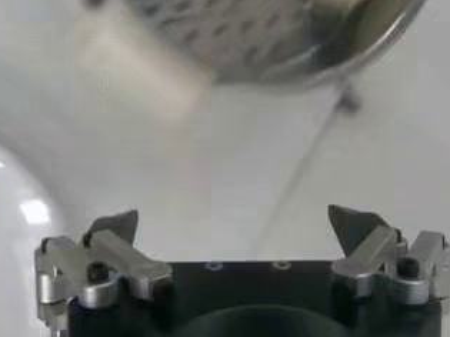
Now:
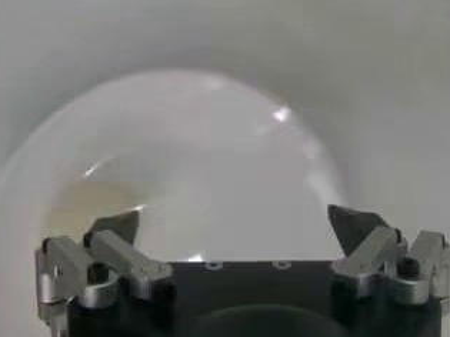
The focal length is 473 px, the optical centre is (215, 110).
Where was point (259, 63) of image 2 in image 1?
[21, 126]
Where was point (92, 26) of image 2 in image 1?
out of view
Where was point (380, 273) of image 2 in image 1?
on the gripper
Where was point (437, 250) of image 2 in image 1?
on the gripper
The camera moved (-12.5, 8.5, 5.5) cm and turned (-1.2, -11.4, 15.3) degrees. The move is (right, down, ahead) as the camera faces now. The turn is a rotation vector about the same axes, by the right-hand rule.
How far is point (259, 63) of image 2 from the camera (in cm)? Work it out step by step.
Same point in image 1: (21, 126)
Lens distortion: small
Without the rotation = (21, 126) rotated by (1.2, 11.4, -15.3) degrees = (132, 151)
Disparity in x = 132 − 259 = -127 px
Pixels from centre = 132 − 215 = -83 px
Depth = (focal length × move right − pixels from centre × move ahead) / disparity = (473 × (-12.5) − (-83) × 5.5) / (-127) = (-5912.5 − (-456.5)) / (-127) = -5456 / (-127) = 43.0 cm
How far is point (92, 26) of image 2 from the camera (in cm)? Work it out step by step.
Same point in image 1: out of view, so can't triangulate
Depth ≈ 38.7 cm
